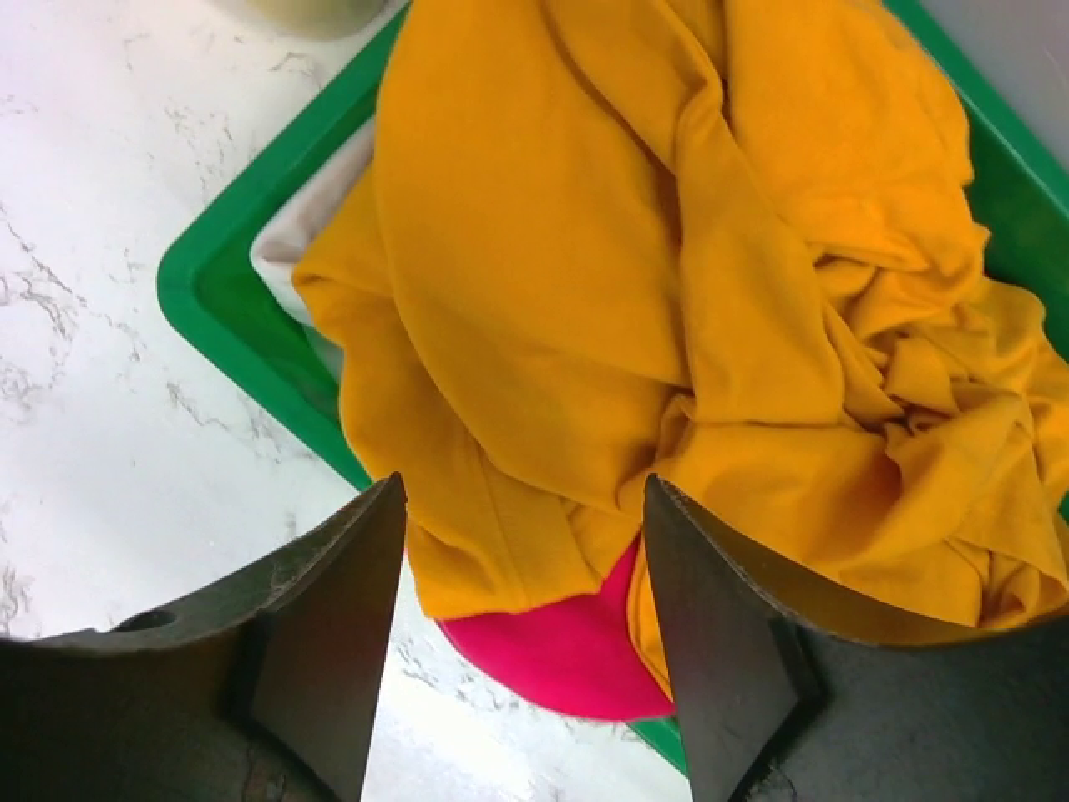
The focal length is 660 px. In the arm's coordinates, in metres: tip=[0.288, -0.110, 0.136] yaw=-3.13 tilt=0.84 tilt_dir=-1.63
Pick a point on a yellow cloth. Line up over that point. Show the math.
Yellow cloth: pixel (665, 238)
Spot straight below the gripper: (515, 475)
Offset right in the picture ≈ 0.044 m
Offset up in the picture ≈ 0.065 m
Picture right, in the arm's axes = (cos(yaw), sin(yaw)) = (cos(-3.13), sin(-3.13)) = (-1.000, -0.012)
Picture up, in the arm's axes = (-sin(yaw), cos(yaw)) = (0.012, -1.000)
Move = offset right * picture right + offset up * picture up = 0.044 * (-1.000, -0.012) + 0.065 * (0.012, -1.000) = (-0.043, -0.066) m
Goal = tip + move = (0.288, -0.110) + (-0.043, -0.066) = (0.245, -0.176) m
Length of the move = sqrt((-0.043)^2 + (-0.066)^2) = 0.079 m
Lined up already (within 0.02 m)? 0.079 >= 0.02, so no
